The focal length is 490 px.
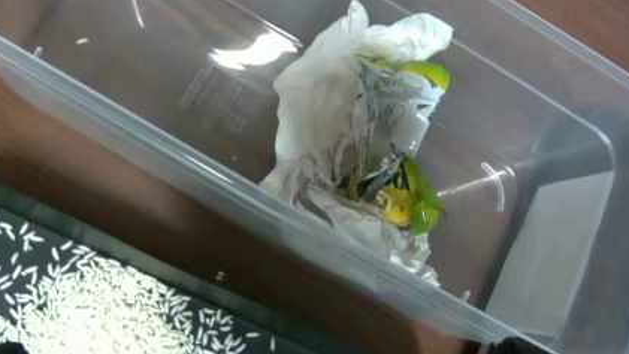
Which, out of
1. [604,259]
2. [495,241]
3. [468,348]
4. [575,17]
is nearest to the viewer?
[604,259]

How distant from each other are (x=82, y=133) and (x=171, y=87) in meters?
0.055

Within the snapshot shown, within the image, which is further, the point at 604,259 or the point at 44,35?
the point at 44,35

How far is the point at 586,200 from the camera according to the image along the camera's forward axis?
0.261m

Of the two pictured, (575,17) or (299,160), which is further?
(575,17)

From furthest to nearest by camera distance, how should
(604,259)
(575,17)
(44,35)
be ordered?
(575,17) → (44,35) → (604,259)

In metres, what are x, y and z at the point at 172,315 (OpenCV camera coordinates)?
(-0.073, 0.071, 0.240)

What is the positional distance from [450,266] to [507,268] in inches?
1.24

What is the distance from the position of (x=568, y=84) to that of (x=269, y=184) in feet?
0.489

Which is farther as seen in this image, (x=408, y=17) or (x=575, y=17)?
(x=575, y=17)

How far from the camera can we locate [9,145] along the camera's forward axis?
0.783 feet

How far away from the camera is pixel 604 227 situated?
24.3 cm

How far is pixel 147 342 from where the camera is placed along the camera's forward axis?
23.3 cm

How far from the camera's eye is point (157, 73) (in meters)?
0.269

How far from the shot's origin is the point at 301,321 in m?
0.258

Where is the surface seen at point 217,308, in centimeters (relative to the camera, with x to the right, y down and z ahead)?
(-5.1, 6.9, 24.7)

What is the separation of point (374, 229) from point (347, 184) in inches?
1.00

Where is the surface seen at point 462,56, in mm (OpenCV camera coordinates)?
(72, -60, 253)

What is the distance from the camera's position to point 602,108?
24.5 cm

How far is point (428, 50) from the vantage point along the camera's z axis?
253mm

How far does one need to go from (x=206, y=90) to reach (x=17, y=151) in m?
0.107

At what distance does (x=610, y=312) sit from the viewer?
0.699ft
